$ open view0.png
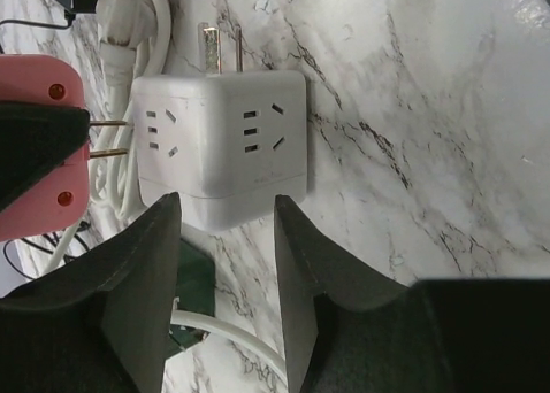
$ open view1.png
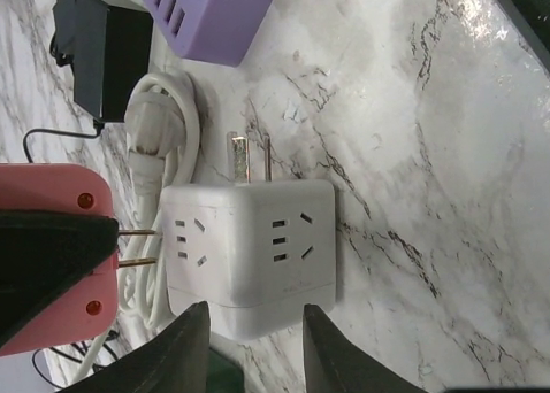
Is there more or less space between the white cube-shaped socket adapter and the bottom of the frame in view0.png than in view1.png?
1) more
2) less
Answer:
1
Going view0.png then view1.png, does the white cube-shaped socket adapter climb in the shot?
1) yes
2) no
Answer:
2
